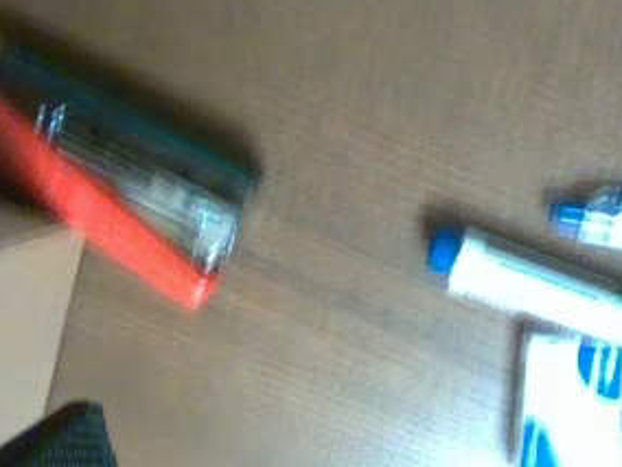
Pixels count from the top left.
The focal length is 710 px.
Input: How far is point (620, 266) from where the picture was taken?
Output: 23.5 cm
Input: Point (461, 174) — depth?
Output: 23.6 cm
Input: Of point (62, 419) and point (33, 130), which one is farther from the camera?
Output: Point (33, 130)
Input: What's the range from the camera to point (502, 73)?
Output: 23.0 cm
